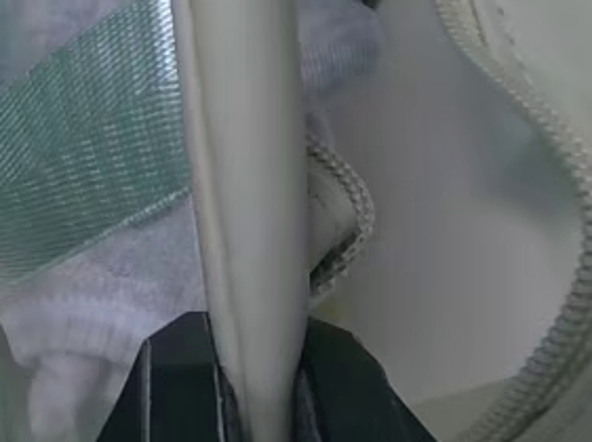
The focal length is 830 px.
Which object lies further away from the lens, point 323,348 or point 512,38?
Point 512,38.
Any idea how far point 512,38 is from point 405,417?
4.9 centimeters.
How far is it from point 152,106 over to point 140,179?
1.4 centimeters.
Quick one: depth of point 226,43?
7.6 centimeters.
Quick one: depth of point 159,148?
10.5 centimeters.
Please determine whether point 405,417 is closer to the camera than point 152,106. True or false?
True.
What's the camera's distance to point 140,179?
11.0 centimeters.
Can you estimate how far point 226,43 is from point 159,148?
3.1 centimeters.
